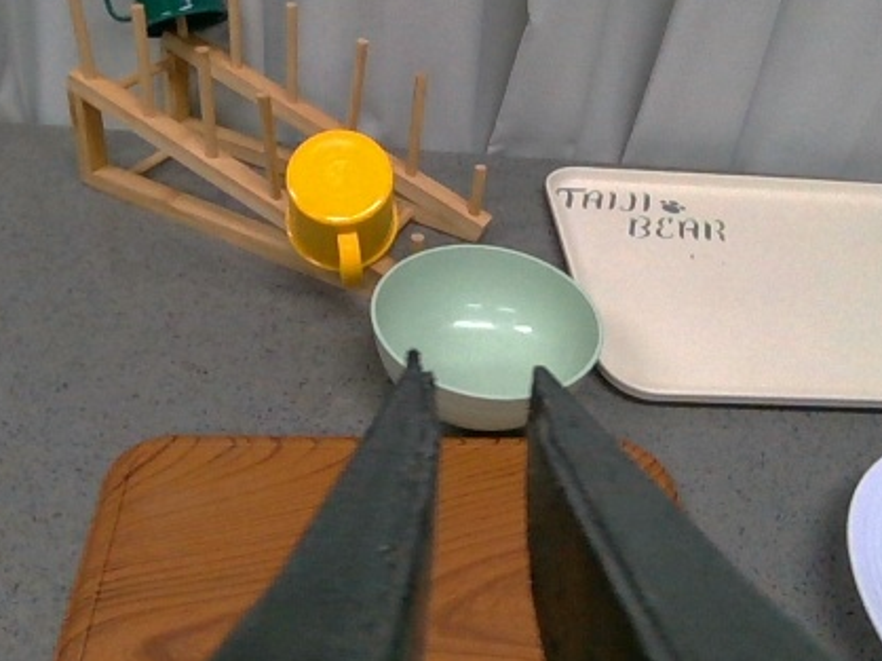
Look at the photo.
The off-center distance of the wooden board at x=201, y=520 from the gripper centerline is four inches left.
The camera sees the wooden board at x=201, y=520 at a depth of seventeen inches.
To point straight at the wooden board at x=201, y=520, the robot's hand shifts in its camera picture down.
